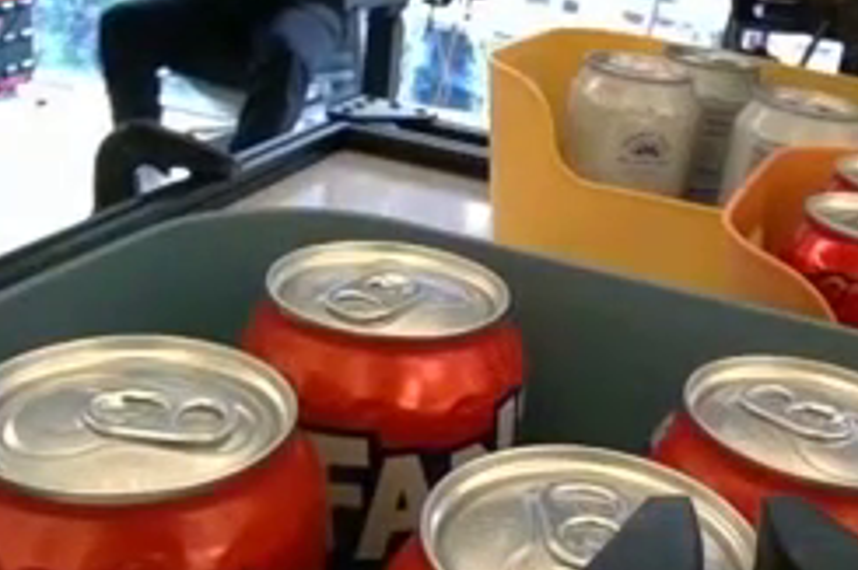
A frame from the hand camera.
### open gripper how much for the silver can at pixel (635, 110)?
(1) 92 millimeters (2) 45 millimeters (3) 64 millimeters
3

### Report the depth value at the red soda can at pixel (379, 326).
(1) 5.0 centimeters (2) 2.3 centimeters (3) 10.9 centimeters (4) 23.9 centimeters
4

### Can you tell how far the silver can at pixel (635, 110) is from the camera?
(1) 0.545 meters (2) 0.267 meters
1

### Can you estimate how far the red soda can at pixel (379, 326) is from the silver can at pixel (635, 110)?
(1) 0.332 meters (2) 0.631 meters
1

